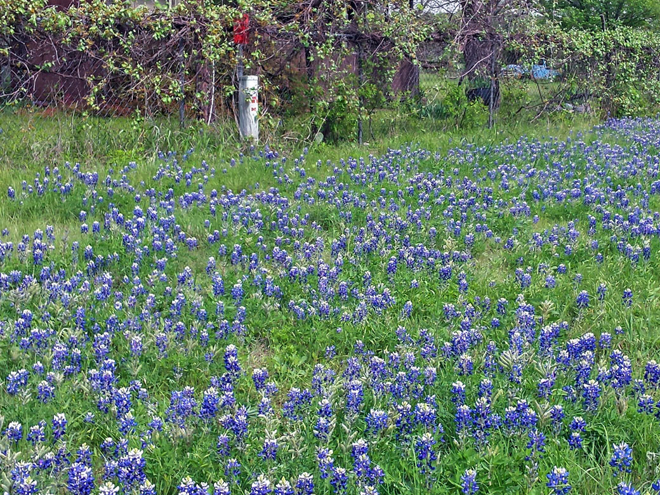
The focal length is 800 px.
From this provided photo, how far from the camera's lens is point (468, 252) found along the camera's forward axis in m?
5.34

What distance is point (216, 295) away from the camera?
4.54 m

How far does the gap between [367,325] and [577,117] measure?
10999 mm

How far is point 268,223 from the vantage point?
6.14 metres

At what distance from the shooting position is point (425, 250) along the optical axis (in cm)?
501

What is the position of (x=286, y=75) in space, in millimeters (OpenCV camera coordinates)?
(-571, -2302, 10712)

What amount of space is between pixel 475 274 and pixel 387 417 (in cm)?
213

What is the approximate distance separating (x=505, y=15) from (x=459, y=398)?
11.5 meters

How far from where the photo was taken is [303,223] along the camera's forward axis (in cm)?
606

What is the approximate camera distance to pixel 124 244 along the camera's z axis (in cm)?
547

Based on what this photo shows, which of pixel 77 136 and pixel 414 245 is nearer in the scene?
pixel 414 245

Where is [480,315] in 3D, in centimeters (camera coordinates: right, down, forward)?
(77, 35, 406)

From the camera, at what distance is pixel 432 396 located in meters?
2.99

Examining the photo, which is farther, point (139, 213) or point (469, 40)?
point (469, 40)

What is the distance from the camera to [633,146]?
966cm

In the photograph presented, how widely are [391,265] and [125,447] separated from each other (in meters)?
2.37

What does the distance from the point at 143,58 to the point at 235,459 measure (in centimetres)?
750

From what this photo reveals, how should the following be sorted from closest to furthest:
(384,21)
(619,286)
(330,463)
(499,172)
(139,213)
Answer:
(330,463) → (619,286) → (139,213) → (499,172) → (384,21)

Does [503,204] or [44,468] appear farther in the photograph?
[503,204]

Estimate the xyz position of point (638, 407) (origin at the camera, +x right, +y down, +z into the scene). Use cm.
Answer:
(116, 61, 295)

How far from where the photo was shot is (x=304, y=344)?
4020 millimetres

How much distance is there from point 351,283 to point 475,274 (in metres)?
0.81

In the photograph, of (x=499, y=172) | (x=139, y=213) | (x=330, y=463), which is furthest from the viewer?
(x=499, y=172)
